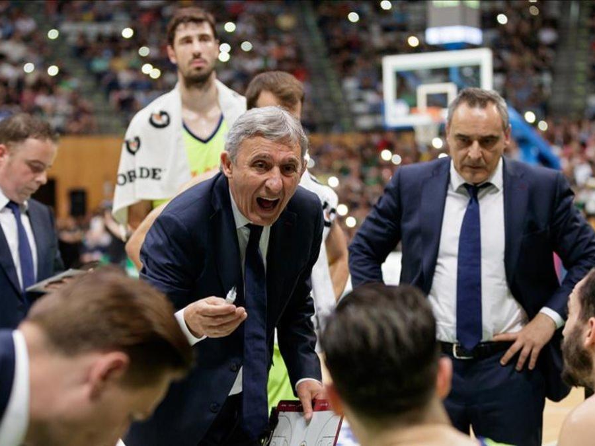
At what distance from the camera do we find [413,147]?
23.3 meters

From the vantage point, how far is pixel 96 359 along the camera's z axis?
2.15m

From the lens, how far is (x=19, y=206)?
18.8 feet

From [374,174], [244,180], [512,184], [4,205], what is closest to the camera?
[244,180]

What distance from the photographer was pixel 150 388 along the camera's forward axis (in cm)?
228

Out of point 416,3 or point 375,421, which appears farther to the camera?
point 416,3

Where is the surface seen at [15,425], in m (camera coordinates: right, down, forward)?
(-0.56, 0.40, 2.13)

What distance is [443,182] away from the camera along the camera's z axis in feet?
15.9

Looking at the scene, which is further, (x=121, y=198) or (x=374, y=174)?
(x=374, y=174)

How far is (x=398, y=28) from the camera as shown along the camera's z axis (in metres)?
28.5

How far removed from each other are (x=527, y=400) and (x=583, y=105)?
21.4 m

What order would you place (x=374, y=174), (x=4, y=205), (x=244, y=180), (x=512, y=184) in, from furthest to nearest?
(x=374, y=174), (x=4, y=205), (x=512, y=184), (x=244, y=180)

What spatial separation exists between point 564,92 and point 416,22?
4.58 metres

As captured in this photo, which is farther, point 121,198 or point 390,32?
point 390,32

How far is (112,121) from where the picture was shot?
25.4 meters

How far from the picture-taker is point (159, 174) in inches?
230

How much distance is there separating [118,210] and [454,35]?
45.2 feet

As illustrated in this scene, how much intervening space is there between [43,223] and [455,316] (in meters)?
2.46

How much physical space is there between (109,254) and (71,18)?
38.3ft

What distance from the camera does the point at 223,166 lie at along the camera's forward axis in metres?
3.66

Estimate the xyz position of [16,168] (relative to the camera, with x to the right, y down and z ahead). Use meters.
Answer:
(-1.47, -0.28, 5.65)

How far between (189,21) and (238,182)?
2.57m

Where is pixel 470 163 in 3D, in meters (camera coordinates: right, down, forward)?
(0.74, -0.26, 4.70)
